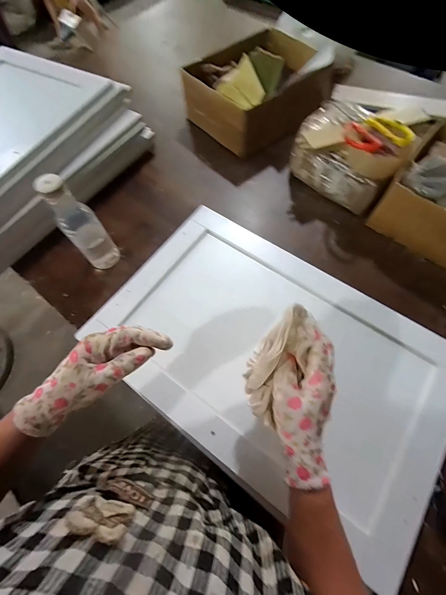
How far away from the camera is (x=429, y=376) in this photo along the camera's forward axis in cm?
41.1

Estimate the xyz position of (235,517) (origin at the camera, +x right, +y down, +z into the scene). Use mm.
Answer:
(14, 232, 283)

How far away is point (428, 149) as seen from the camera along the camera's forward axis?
57.1 centimetres

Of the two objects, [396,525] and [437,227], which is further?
[437,227]

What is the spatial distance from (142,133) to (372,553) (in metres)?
0.870

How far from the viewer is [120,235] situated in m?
0.600

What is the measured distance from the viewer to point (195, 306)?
49.8cm

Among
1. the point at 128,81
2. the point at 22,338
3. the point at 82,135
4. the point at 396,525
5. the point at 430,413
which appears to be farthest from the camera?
the point at 22,338

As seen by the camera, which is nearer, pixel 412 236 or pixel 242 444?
pixel 242 444

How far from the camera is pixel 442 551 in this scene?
374mm

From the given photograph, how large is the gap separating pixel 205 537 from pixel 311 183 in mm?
657

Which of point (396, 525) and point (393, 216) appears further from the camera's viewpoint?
point (393, 216)

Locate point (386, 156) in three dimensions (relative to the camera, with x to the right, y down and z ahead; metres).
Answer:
(0.309, -0.267, 0.506)

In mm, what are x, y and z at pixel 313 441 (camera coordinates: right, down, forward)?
(91, 144, 268)

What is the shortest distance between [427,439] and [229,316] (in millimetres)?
337

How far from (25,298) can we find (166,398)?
1397 mm

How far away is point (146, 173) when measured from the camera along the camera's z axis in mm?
662

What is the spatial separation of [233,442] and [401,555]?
237mm

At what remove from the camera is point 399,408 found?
398 millimetres

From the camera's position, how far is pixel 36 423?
0.859 ft

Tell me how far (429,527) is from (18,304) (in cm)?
173.4

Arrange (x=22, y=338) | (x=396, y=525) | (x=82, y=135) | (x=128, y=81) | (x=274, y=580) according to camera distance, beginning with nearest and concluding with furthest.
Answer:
(x=274, y=580), (x=396, y=525), (x=82, y=135), (x=128, y=81), (x=22, y=338)

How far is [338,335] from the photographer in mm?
465
